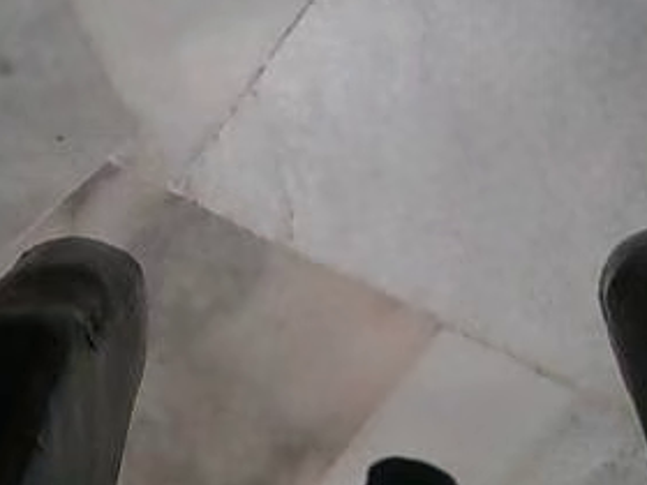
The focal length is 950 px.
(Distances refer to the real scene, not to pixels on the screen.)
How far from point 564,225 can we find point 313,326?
21.3cm

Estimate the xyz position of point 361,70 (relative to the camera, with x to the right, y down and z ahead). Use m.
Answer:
(0.028, -0.125, 0.689)

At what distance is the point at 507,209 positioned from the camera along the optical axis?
69.2 cm

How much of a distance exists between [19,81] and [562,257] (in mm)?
440

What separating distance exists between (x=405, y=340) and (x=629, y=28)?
28.0 cm

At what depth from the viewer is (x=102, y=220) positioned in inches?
30.08

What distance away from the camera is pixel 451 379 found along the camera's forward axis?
74.2 centimetres

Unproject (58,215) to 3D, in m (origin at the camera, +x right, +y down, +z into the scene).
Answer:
(-0.218, -0.021, 0.777)

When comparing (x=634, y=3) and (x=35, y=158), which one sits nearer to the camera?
(x=634, y=3)

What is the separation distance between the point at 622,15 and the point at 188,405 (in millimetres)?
460

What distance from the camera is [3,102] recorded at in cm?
75.2

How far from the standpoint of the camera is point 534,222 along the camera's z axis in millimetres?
689

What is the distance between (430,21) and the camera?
2.181 ft

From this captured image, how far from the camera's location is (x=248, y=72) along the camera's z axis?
2.345 ft

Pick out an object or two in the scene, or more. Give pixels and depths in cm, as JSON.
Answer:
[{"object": "pale marble floor", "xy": [497, 19], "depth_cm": 65.3}]

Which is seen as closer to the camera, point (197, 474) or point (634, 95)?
point (634, 95)

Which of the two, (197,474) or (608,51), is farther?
(197,474)

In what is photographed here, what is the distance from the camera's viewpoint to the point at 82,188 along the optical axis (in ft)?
2.487
